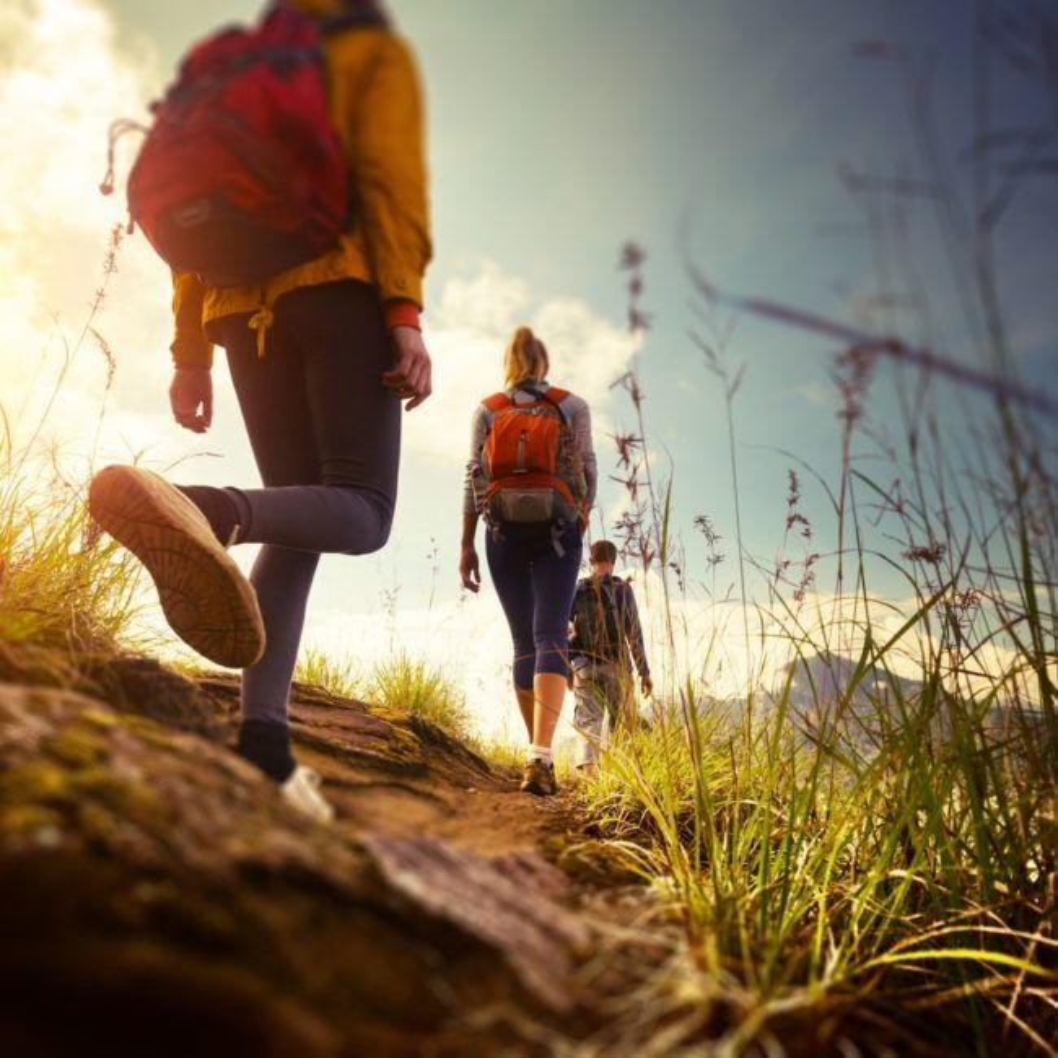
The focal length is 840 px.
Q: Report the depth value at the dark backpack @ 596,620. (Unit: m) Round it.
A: About 4.6m from the camera.
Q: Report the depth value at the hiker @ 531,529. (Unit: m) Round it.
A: About 2.9m from the camera.
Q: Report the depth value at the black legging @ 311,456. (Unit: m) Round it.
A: About 1.8m from the camera.
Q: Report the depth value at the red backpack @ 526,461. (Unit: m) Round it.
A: About 2.9m from the camera.
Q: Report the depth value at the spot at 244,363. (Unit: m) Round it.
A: About 1.8m from the camera.
